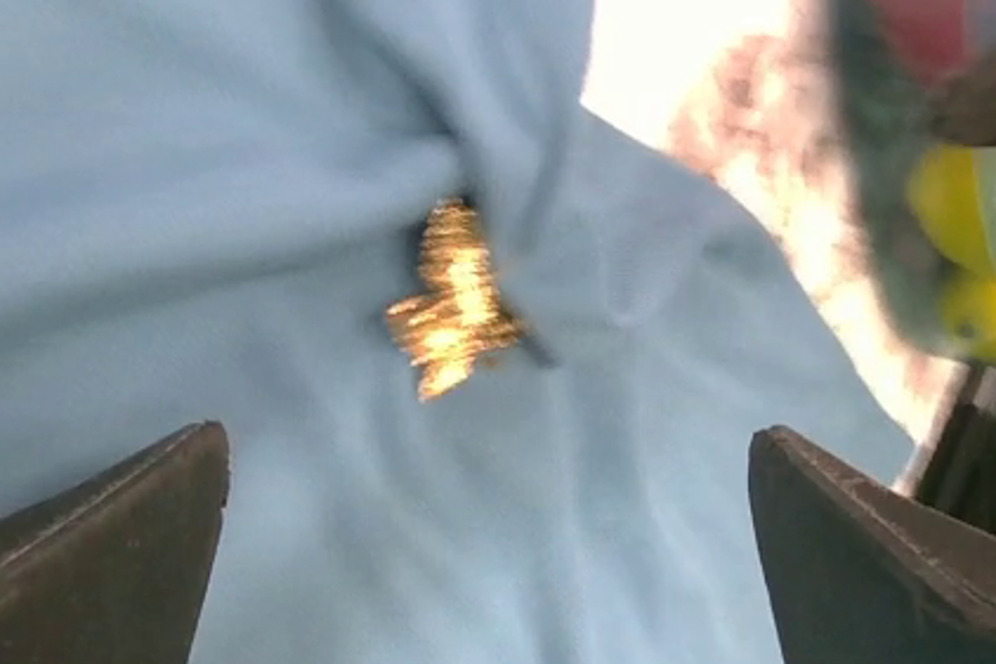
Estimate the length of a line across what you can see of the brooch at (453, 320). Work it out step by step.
Real size ≈ 3.5 cm
Edges: (420, 239), (474, 369)
Size in pixels = √((474 − 420)² + (369 − 239)²) = 141 px
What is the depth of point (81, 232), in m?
0.160
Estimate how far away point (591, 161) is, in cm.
25.3
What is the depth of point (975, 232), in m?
0.340
